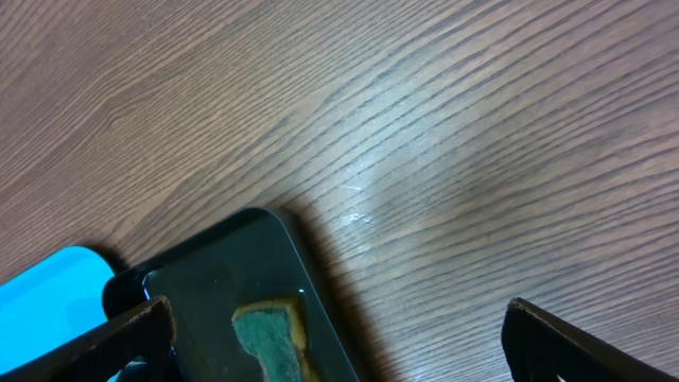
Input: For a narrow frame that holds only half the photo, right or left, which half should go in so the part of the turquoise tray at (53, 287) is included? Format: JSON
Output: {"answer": "left"}
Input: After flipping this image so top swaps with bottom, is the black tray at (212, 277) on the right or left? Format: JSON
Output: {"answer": "left"}
